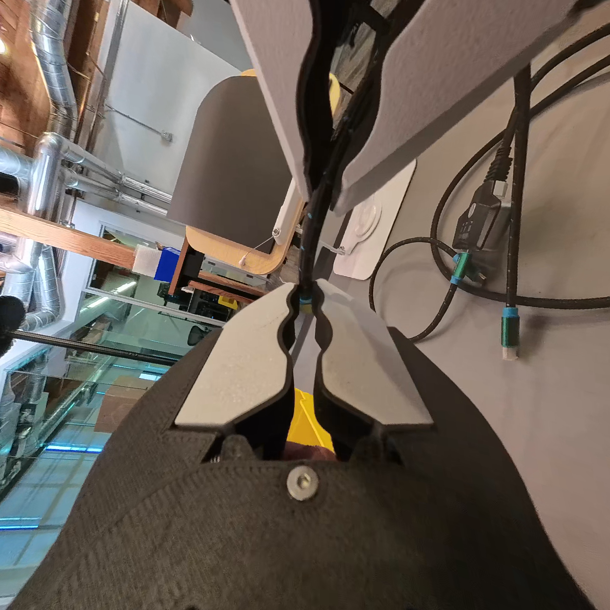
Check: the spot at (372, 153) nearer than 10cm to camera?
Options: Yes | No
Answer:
Yes
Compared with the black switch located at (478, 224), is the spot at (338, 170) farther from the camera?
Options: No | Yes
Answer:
No
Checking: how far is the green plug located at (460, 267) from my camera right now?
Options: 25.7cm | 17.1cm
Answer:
25.7cm
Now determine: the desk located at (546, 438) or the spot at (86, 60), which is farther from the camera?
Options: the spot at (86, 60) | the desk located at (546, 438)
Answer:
the spot at (86, 60)
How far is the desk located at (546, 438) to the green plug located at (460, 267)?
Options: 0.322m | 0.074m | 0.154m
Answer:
0.154m
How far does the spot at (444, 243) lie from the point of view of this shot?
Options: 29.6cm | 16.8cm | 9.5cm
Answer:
29.6cm
